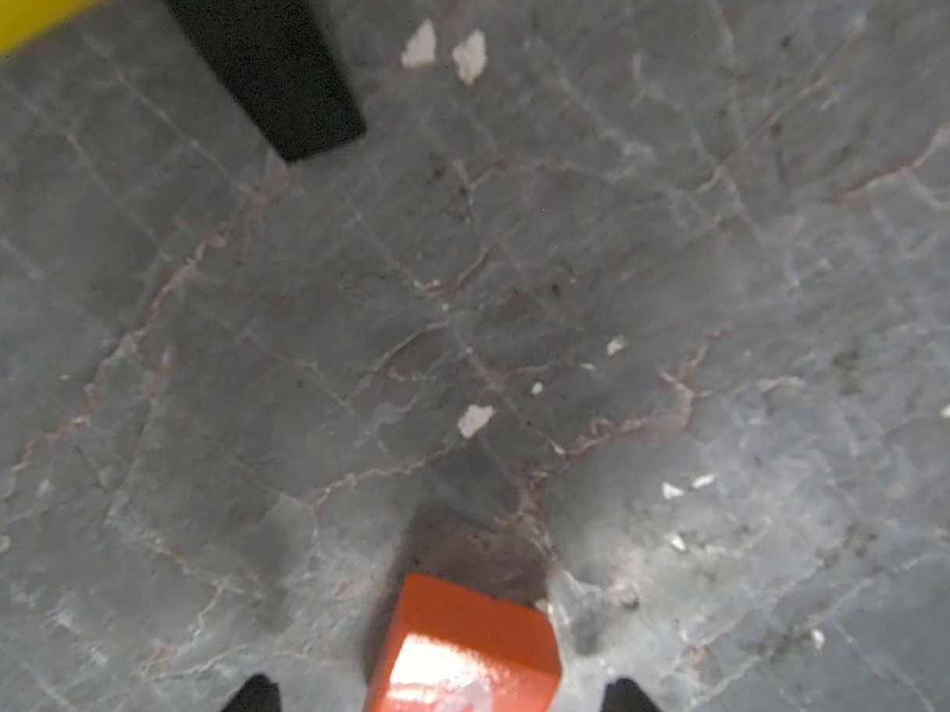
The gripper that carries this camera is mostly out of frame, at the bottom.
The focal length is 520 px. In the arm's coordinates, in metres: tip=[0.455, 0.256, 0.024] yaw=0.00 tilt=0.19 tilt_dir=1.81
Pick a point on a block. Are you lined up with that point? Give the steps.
Block: at (458, 695)
Where the gripper would land: (451, 699)
Gap right in the image ≈ 0.001 m
Gap up in the image ≈ 0.003 m
Image right, in the arm's axes = (cos(yaw), sin(yaw)) = (cos(0.00), sin(0.00)) = (1.000, 0.000)
Image up, in the arm's axes = (-sin(yaw), cos(yaw)) = (0.000, 1.000)
Move = gap right · image right + gap up · image up = 0.001 · (1.000, 0.000) + 0.003 · (0.000, 1.000) = (0.001, 0.003) m
Goal = tip + move = (0.455, 0.256) + (0.001, 0.003) = (0.456, 0.259) m
Distance to move = √(0.001² + 0.003²) = 0.003 m
Lined up (within 0.02 m)? 0.003 < 0.02, so yes
